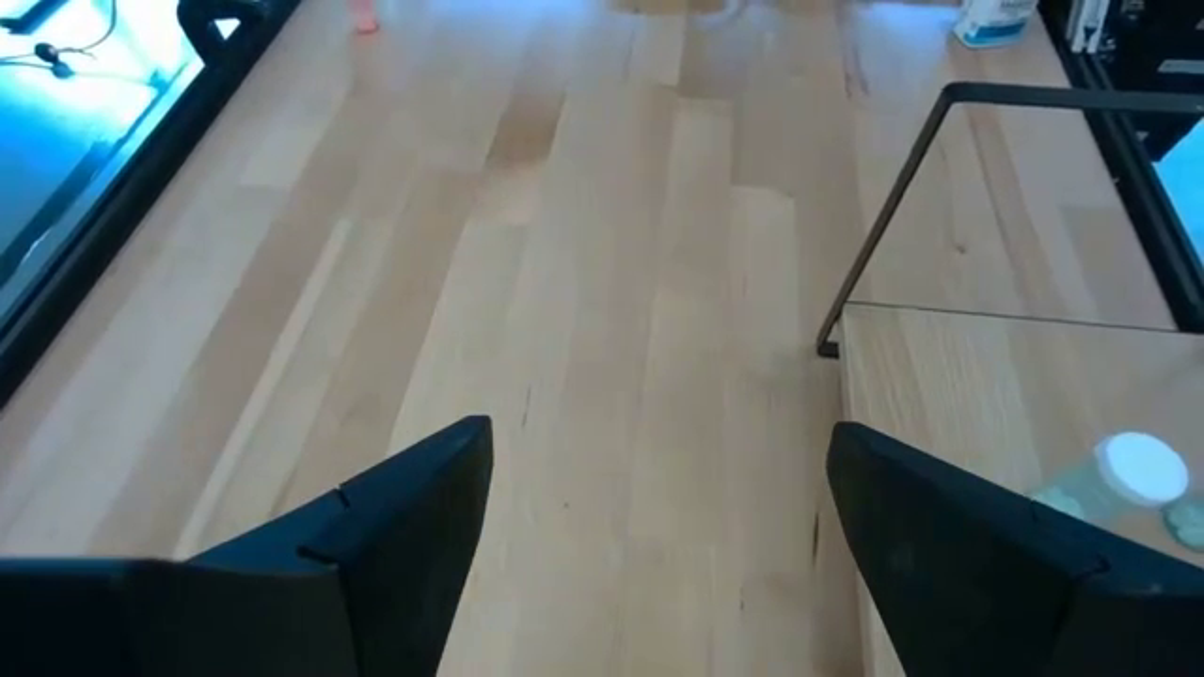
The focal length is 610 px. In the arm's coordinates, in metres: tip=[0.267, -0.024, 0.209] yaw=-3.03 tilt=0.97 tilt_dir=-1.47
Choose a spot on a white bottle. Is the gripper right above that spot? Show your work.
White bottle: pixel (1135, 472)
Where the gripper would land: (629, 652)
Offset right in the image ≈ 0.183 m
Offset up in the image ≈ 0.041 m
Image right, in the arm's axes = (cos(yaw), sin(yaw)) = (cos(-3.03), sin(-3.03)) = (-0.994, -0.111)
Image up, in the arm's axes = (-sin(yaw), cos(yaw)) = (0.111, -0.994)
Move = offset right · image right + offset up · image up = 0.183 · (-0.994, -0.111) + 0.041 · (0.111, -0.994) = (-0.177, -0.061) m
Goal = tip + move = (0.267, -0.024) + (-0.177, -0.061) = (0.090, -0.085) m
Length of the move = √((-0.177)² + (-0.061)²) = 0.187 m
Lined up (within 0.02 m)? 0.187 ≥ 0.02, so no
